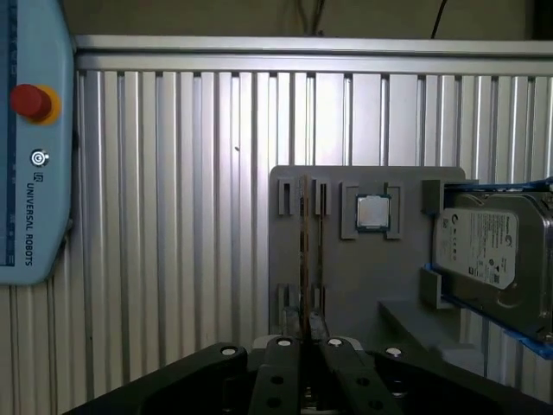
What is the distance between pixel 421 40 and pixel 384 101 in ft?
0.252

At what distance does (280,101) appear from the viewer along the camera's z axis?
1.167 ft

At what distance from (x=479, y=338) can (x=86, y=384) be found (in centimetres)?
43.5

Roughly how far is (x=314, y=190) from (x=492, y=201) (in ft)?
0.509

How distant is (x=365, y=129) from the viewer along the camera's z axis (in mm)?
358

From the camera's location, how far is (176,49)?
0.350 m

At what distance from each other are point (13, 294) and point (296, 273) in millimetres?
309

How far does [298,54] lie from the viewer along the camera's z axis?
35.5 cm

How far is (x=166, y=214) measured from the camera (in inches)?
14.17

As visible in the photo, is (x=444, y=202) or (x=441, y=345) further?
(x=444, y=202)

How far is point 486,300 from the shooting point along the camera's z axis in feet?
0.879

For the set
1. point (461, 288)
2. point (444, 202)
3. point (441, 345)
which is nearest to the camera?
point (441, 345)

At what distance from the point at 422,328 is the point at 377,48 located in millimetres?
275

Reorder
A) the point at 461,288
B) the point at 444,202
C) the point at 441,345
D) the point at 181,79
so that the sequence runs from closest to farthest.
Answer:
1. the point at 441,345
2. the point at 461,288
3. the point at 444,202
4. the point at 181,79

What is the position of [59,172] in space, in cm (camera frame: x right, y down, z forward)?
(-20.5, -3.7, 31.8)

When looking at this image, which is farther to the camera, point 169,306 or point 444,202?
point 169,306

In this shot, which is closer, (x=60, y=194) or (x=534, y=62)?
(x=60, y=194)

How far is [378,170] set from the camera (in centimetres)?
35.2

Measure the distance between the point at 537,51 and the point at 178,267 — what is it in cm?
43.9

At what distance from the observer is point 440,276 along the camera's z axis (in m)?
0.323

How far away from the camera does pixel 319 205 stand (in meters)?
0.337

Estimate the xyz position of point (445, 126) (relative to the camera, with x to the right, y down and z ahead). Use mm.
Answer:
(178, -90, 359)

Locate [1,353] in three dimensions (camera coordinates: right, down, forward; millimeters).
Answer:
(-300, 154, 367)
